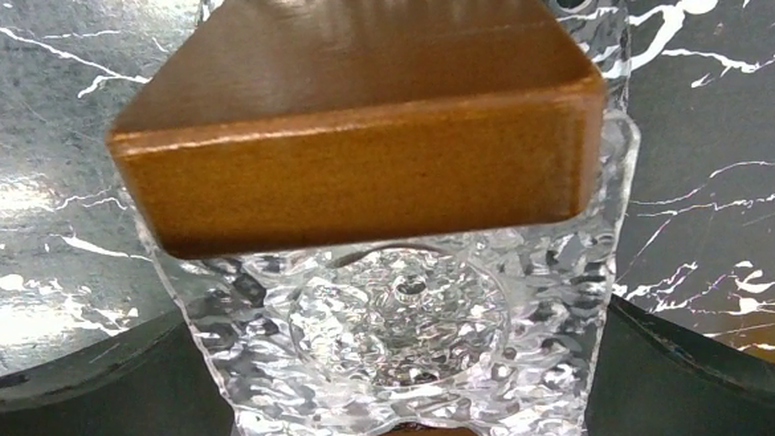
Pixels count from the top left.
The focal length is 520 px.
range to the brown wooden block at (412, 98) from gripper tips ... 9.7 centimeters
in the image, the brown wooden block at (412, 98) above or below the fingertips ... above
